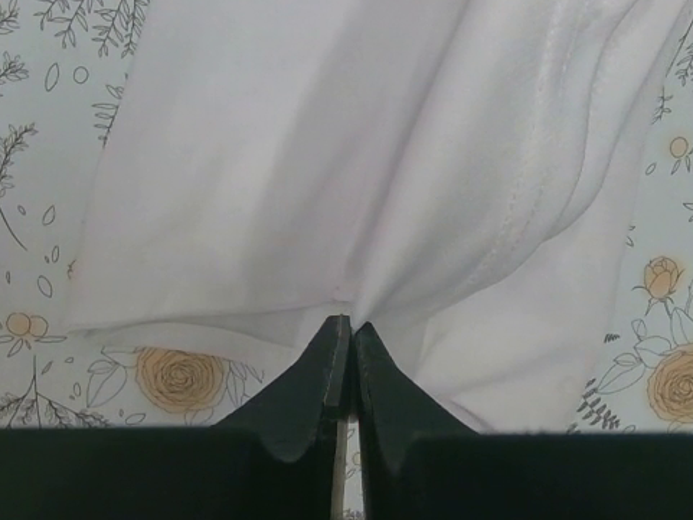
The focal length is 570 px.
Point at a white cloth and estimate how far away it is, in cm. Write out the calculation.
Location: (383, 117)
Endpoints: (134, 61), (635, 178)
Span in pixels = √((635 - 134)² + (178 - 61)²) = 514 px
Physical span ≈ 21.1 cm
Depth = focal length · physical span / span in pixels = 570 · 21.1 / 514 = 23.4 cm
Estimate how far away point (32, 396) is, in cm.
25.1
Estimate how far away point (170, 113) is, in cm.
22.6
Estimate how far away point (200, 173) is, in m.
0.23
